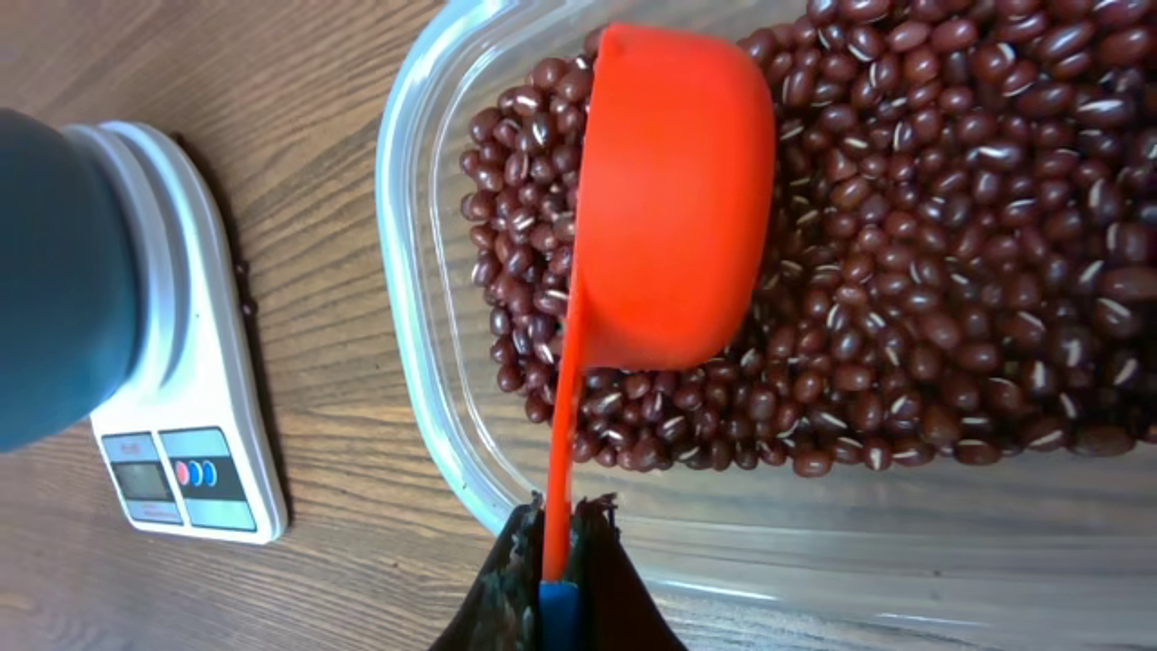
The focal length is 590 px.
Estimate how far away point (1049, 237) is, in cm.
10.3
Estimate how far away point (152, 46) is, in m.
0.308
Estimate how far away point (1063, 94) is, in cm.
9.9
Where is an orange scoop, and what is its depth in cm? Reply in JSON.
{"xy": [680, 127], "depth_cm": 8.7}
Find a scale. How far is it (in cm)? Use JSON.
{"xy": [178, 427], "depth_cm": 29.6}
